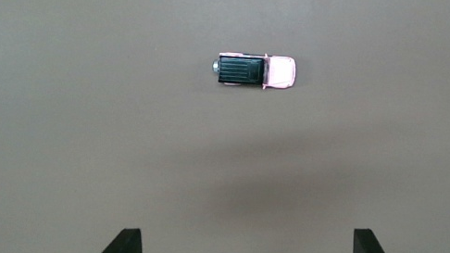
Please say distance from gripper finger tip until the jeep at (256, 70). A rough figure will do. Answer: Measured at the fingertips, my distance to the jeep at (256, 70) is 417mm.
